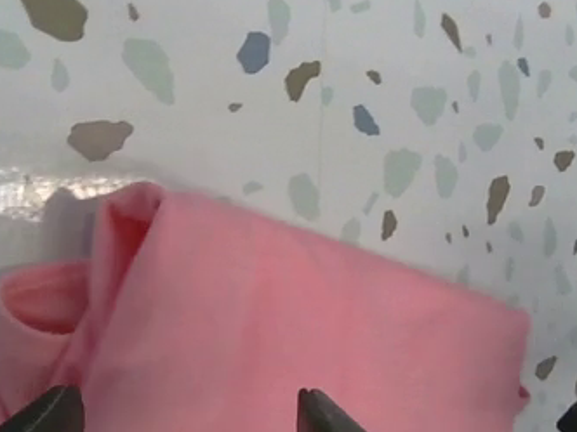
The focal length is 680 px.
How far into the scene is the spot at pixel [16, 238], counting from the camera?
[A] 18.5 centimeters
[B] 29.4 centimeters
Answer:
A
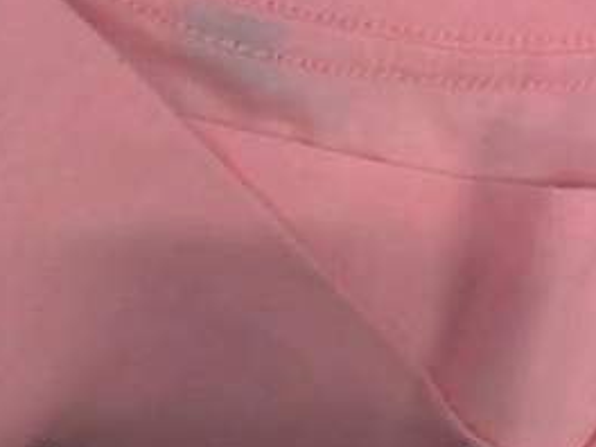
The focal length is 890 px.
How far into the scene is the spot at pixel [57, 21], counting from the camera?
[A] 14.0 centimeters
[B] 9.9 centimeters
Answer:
A
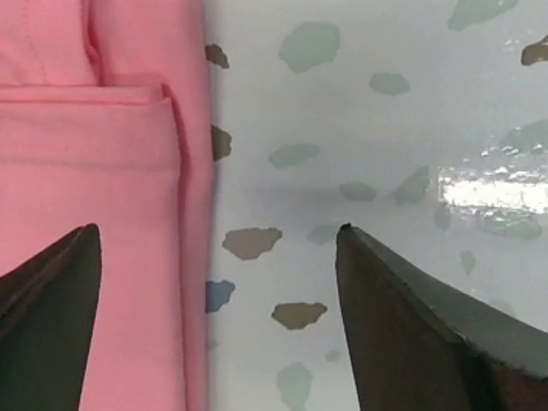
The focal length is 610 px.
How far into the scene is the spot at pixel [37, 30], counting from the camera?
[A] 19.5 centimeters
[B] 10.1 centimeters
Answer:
A
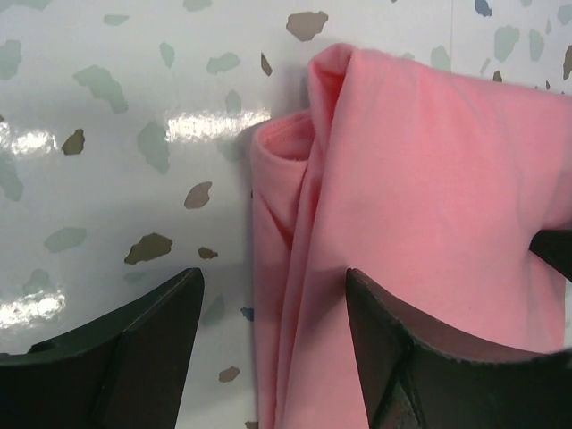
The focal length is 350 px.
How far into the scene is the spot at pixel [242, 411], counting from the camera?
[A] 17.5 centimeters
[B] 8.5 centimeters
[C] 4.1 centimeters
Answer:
A
